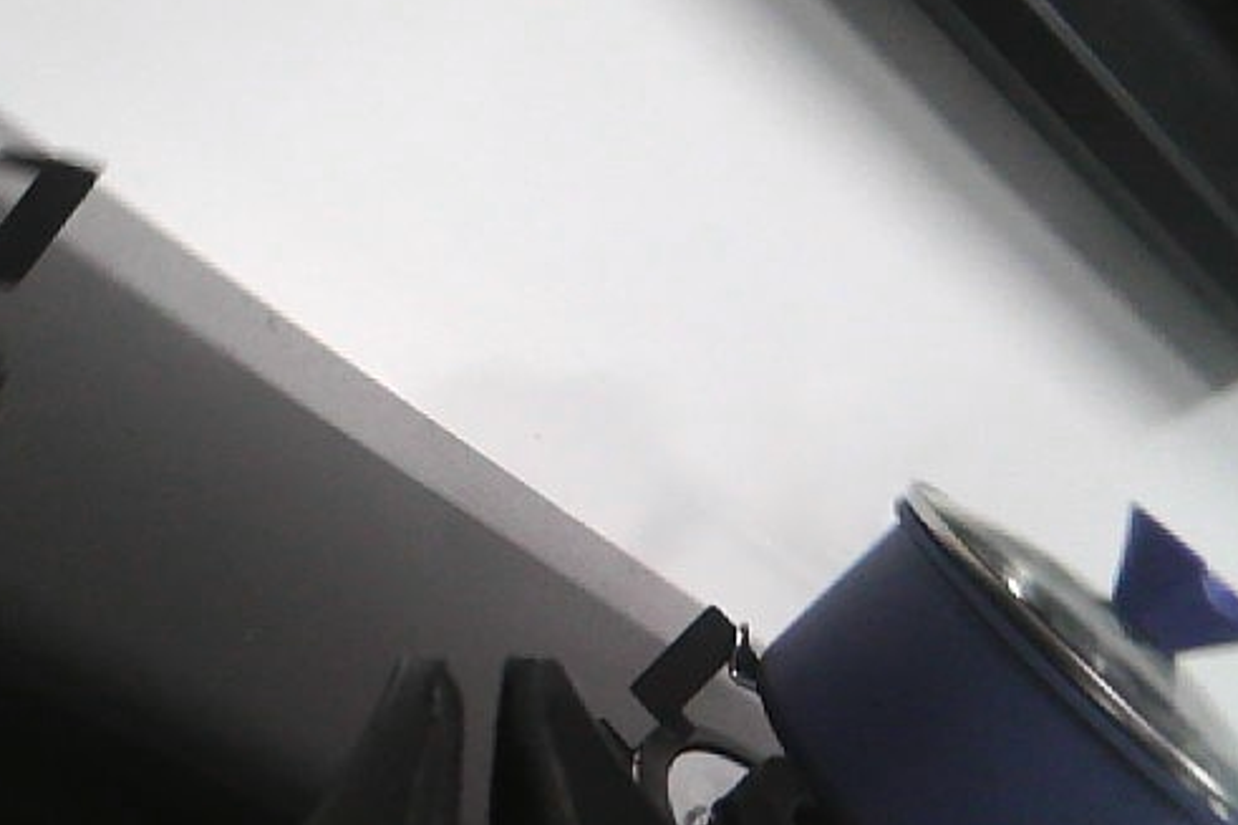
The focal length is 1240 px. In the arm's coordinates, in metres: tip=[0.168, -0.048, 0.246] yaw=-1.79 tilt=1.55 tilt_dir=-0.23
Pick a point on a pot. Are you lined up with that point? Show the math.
Pot: pixel (989, 775)
Going straight down, the gripper lands: below the image
Offset right in the image ~ 0.214 m
Offset up in the image ~ 0.194 m
Image right, in the arm's axes = (cos(yaw), sin(yaw)) = (cos(-1.79), sin(-1.79)) = (-0.217, -0.976)
Image up, in the arm's axes = (-sin(yaw), cos(yaw)) = (0.976, -0.217)
Move = offset right * image right + offset up * image up = 0.214 * (-0.217, -0.976) + 0.194 * (0.976, -0.217) = (0.143, -0.251) m
New position = tip + move = (0.168, -0.048) + (0.143, -0.251) = (0.311, -0.299) m
Length of the move = sqrt(0.143**2 + (-0.251)**2) = 0.289 m
Lined up (within 0.02 m)? 0.289 >= 0.02, so no
